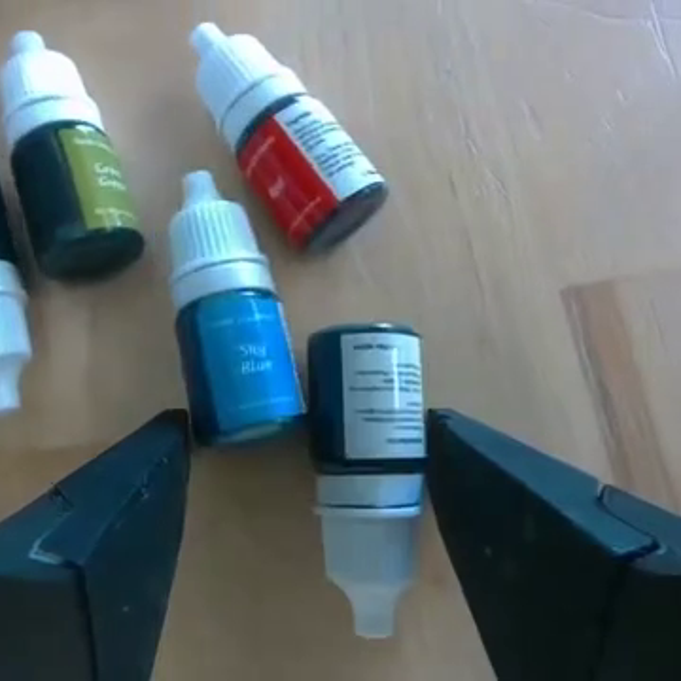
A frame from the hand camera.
Prompt: From the camera's view, which side of the dark bottle located at (369, 426) should you push, left or right, to slide it away from the blue bottle located at (233, 350)?
[A] right [B] left
Response: B

Prompt: Suppose the frame were flipped horizontally; would the dark bottle located at (369, 426) then be rightward of the blue bottle located at (233, 350)?
[A] yes [B] no
Response: B

